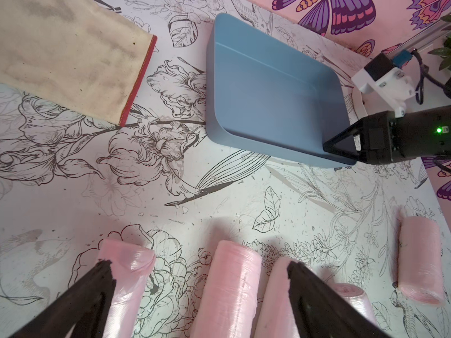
(1) Should the roll @ column 227, row 311 go down or up in the frame in order to reach the blue-grey storage box @ column 276, row 109?
Solution: up
(2) To avoid the roll @ column 227, row 311, does the gripper go right or left?
Solution: left
(3) How does the roll @ column 227, row 311 compare with the blue-grey storage box @ column 276, row 109 in distance from the camera? Answer closer or farther.
Solution: closer
(4) From the blue-grey storage box @ column 276, row 109, is the gripper toward the left or right edge of the image?
Solution: left
